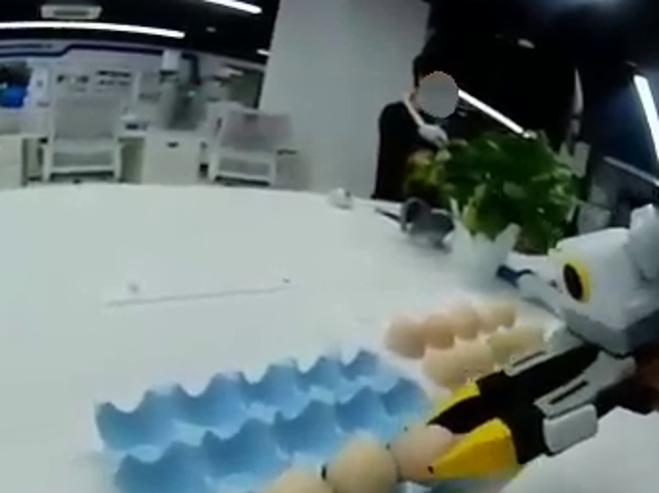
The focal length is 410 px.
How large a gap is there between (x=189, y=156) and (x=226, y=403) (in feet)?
8.300

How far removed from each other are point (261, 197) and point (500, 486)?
92.7 cm

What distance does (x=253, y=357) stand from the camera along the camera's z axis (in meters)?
0.352

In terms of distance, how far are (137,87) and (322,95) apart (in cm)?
478.5

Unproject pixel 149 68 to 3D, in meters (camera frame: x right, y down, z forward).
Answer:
(-3.001, -3.298, 6.281)

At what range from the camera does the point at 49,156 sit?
192.1 cm

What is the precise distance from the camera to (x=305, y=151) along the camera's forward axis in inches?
132.05

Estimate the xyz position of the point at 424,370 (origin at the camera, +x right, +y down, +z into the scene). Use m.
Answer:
(0.084, 0.103, 0.333)

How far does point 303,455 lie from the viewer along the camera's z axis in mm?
224

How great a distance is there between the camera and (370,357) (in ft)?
1.142

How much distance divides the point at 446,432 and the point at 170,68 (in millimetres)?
7339

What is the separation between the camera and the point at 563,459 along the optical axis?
30.6cm

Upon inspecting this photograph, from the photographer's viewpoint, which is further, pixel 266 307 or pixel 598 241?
pixel 266 307

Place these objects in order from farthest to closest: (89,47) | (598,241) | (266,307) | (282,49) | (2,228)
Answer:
1. (89,47)
2. (282,49)
3. (2,228)
4. (266,307)
5. (598,241)

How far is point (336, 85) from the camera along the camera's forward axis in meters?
3.113

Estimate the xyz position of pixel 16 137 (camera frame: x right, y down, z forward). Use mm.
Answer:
(-1722, -719, 1778)

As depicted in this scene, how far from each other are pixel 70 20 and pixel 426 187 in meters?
6.415

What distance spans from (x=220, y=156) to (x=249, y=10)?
3.553 metres

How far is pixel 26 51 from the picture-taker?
4.694 meters

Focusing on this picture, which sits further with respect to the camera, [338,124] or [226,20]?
[226,20]

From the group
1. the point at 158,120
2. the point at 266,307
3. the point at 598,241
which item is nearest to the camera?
the point at 598,241

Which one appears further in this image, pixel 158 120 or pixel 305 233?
pixel 158 120

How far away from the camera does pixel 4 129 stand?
1.820 metres
